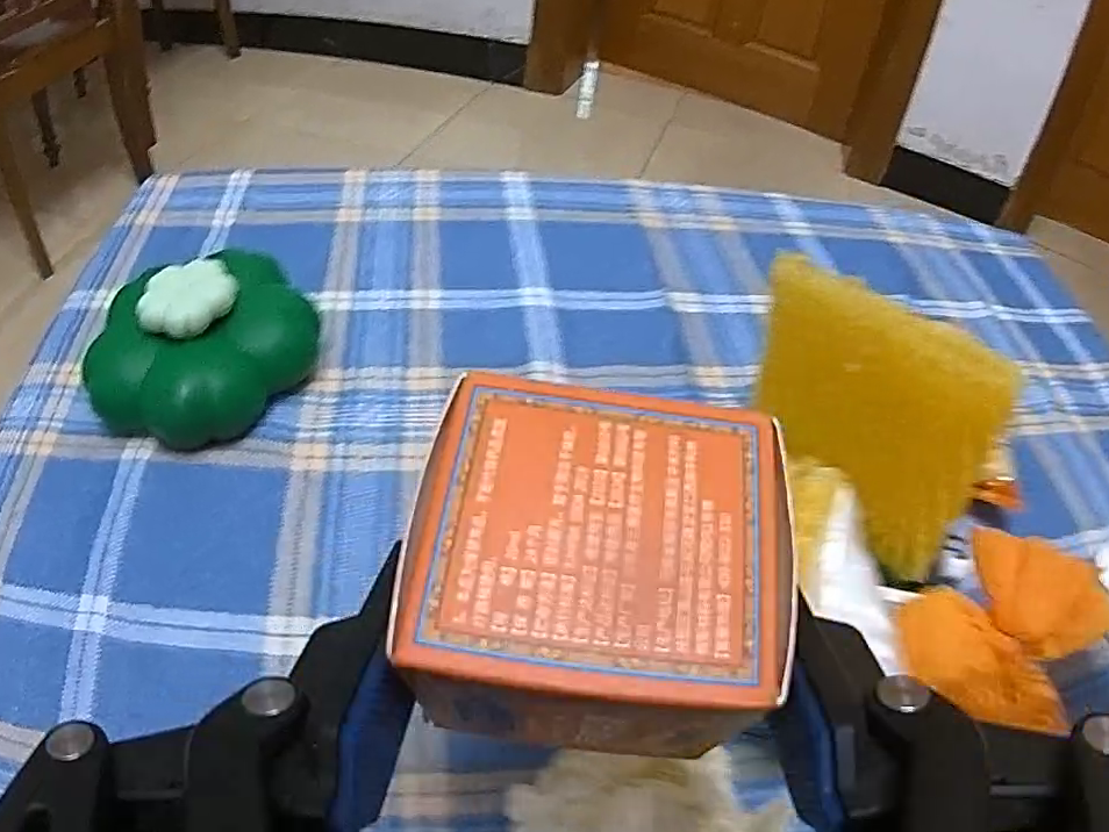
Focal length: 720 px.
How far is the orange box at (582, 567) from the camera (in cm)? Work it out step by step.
Actual span: about 4.9 cm
Opposite edges: (405, 542), (794, 598)
Apparent span = sqrt((794 - 405)^2 + (598 - 542)^2) = 393 px
Depth = focal length * actual span / apparent span = 720 * 4.9 / 393 = 9.0 cm
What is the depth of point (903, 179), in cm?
171.7
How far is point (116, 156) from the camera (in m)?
1.42
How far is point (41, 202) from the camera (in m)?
1.26
